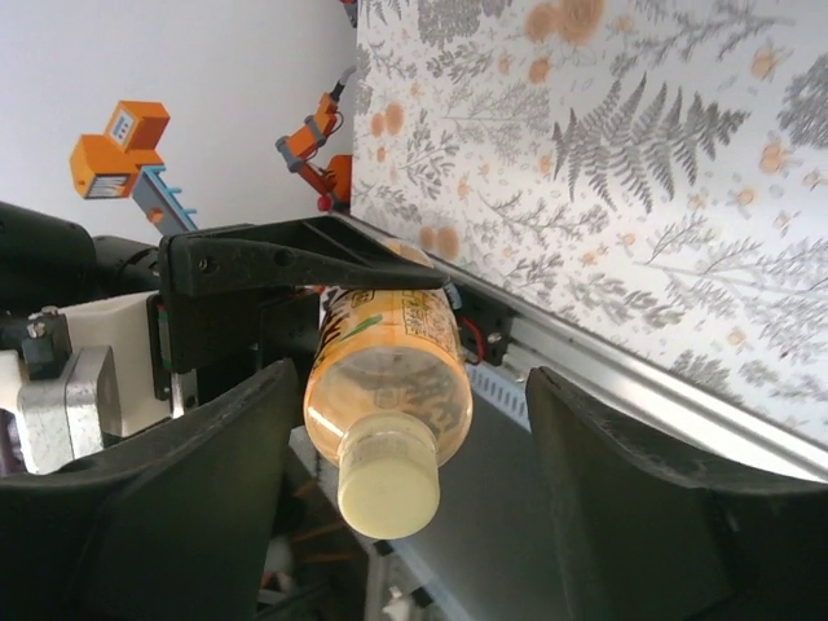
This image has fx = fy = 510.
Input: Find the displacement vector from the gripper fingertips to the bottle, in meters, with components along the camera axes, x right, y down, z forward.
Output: -0.007, 0.009, 0.026
